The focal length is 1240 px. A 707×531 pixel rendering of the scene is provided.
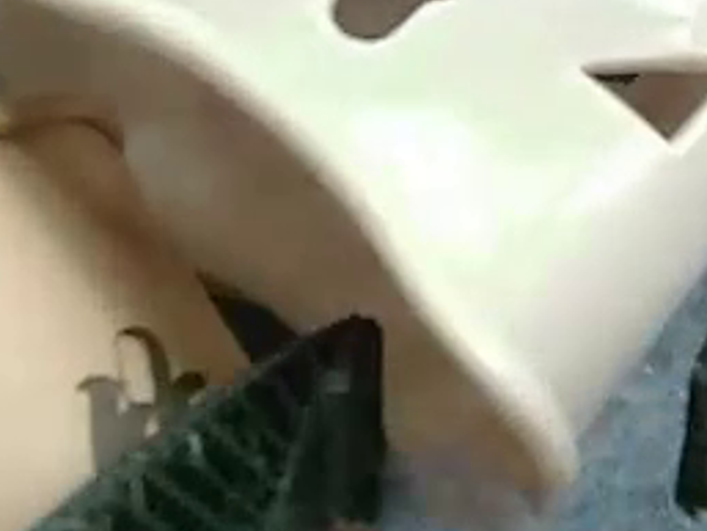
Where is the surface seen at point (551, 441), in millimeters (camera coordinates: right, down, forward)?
(17, 15, 105)

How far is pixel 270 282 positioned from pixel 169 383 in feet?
0.05

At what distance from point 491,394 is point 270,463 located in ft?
0.07

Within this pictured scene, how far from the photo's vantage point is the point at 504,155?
0.356ft

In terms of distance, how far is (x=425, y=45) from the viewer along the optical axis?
11.2cm

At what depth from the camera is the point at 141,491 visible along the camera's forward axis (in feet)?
0.33

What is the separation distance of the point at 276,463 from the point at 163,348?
2.4cm

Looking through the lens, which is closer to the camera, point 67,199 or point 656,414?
point 67,199

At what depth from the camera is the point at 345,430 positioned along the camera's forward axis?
11.6 cm

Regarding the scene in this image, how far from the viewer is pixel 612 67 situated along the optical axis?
11.3cm

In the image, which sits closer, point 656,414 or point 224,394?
point 224,394

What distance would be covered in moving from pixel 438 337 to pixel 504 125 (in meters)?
0.02

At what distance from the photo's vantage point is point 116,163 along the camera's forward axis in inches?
5.23

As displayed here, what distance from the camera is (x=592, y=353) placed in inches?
4.29

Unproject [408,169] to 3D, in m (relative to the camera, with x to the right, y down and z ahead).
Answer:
(0.005, -0.008, 0.108)

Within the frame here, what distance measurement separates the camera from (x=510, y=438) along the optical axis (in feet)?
0.35

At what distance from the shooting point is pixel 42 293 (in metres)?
0.12

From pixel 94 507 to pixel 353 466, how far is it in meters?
0.03

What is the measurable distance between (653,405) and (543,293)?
82mm

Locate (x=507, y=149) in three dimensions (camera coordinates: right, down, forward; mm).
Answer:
(14, -10, 109)
